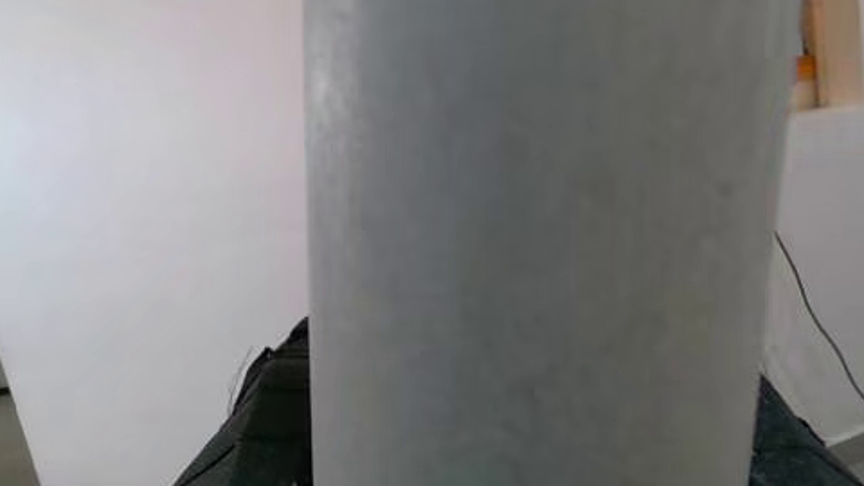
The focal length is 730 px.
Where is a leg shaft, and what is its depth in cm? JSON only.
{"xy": [544, 243], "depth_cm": 5.2}
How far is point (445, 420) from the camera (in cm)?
5.3
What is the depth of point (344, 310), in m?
0.06
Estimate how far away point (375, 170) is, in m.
0.05
